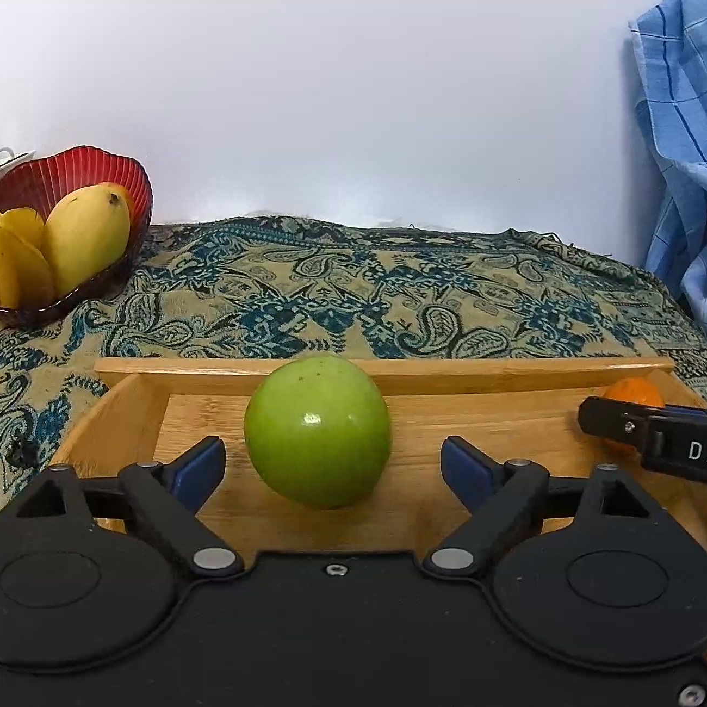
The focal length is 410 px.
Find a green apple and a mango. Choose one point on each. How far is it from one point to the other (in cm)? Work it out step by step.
Green apple: at (319, 430), depth: about 13.9 cm
Mango: at (88, 234), depth: about 26.9 cm
Difference in the image plane: about 22.1 cm
Depth difference = 26.9 - 13.9 = 13.0 cm
Straight-line distance = sqrt(difference in the image plane^2 + depth difference^2) = sqrt(22.1^2 + 13.0^2) = 25.6 cm
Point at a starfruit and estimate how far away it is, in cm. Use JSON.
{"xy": [9, 256], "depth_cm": 22.5}
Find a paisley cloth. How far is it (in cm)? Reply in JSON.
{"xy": [392, 289], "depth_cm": 33.1}
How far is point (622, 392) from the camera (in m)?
0.182
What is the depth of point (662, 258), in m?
0.509
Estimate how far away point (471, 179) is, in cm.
51.3
